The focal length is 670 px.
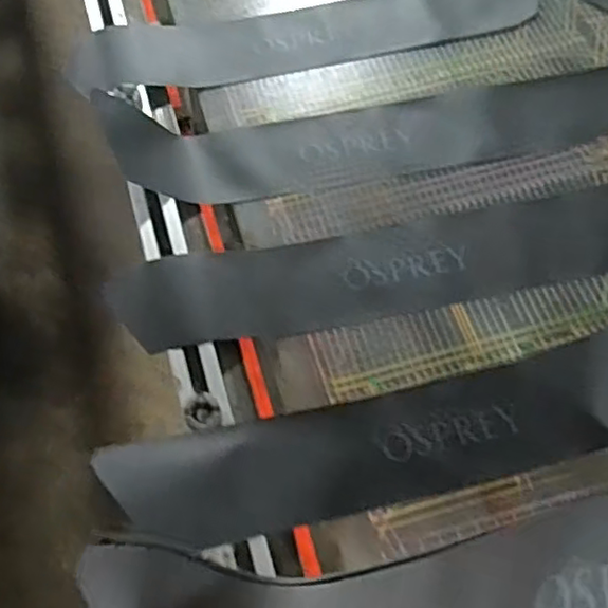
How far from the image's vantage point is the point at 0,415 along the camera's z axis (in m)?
1.45

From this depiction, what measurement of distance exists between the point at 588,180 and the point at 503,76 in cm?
18.8

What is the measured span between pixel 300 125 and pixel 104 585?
69.9cm

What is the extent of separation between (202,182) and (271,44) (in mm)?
258

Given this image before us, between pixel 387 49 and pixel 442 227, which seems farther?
pixel 387 49

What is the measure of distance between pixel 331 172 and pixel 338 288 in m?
0.16

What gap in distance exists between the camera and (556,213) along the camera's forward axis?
83.5cm

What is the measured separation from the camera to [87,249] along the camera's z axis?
5.269ft

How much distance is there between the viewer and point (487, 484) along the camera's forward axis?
713 millimetres

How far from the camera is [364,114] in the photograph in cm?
89.8

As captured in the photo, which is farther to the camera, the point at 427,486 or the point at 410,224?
the point at 410,224

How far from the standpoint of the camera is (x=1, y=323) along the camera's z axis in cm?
153.5

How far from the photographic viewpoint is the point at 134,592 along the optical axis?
0.982ft

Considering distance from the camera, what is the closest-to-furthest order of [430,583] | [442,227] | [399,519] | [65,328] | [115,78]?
[430,583]
[399,519]
[442,227]
[115,78]
[65,328]

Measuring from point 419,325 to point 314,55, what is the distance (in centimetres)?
41.5

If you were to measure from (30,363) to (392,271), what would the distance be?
1042 millimetres

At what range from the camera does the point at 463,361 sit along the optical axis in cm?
76.6

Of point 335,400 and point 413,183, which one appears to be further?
point 413,183

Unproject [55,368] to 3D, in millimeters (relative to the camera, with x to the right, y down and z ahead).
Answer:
(-577, 150, 1508)

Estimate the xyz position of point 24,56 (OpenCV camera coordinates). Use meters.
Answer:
(-0.788, -0.701, 1.799)

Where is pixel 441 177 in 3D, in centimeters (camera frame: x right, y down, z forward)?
(16.8, -15.8, 85.1)

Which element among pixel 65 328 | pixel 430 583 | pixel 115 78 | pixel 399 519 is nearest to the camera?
pixel 430 583

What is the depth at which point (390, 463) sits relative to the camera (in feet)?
2.37
